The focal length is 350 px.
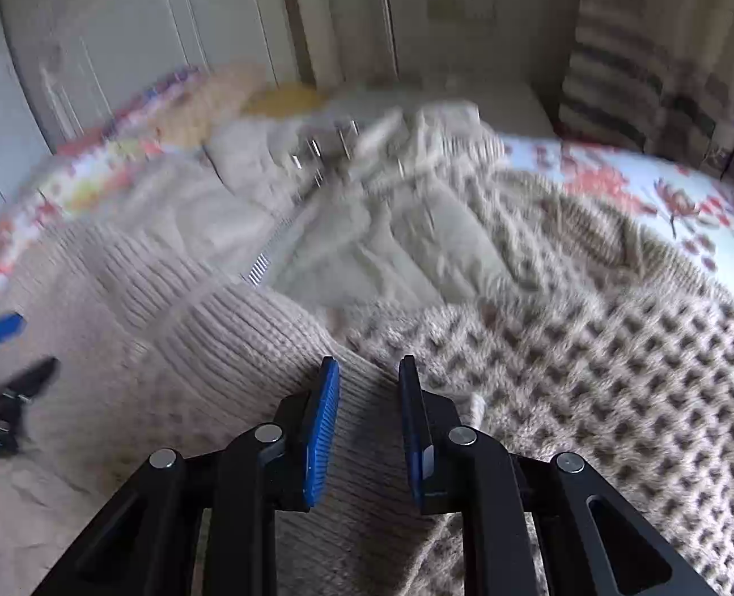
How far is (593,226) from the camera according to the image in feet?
0.51

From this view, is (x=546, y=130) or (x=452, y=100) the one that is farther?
(x=452, y=100)

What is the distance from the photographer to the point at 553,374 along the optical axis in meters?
0.11

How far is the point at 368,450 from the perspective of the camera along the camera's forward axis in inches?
4.25

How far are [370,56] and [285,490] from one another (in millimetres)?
1030

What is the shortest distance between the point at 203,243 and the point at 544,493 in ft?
0.70

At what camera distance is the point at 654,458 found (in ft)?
0.25

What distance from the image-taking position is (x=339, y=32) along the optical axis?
76.6cm

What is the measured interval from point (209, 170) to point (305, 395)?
224 mm

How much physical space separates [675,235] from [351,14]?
938 millimetres

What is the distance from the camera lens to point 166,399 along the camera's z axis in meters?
0.12

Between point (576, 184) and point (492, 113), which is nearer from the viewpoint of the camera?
point (576, 184)

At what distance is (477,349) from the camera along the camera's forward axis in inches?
4.77

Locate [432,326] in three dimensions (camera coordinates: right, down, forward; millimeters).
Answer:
(25, 11, 131)

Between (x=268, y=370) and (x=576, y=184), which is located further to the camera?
(x=576, y=184)

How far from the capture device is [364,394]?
0.12 meters

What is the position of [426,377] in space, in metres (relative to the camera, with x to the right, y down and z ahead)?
(0.020, 0.027, 0.118)

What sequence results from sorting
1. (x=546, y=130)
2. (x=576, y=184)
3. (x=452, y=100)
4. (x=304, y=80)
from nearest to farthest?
(x=576, y=184), (x=546, y=130), (x=452, y=100), (x=304, y=80)

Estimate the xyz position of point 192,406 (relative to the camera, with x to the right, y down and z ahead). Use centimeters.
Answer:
(-6.8, 4.3, 12.0)

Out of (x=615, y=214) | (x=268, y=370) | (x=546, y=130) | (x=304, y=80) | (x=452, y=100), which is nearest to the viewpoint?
(x=268, y=370)

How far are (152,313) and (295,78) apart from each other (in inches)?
39.40

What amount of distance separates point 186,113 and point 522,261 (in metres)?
0.89

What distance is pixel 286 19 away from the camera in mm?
740
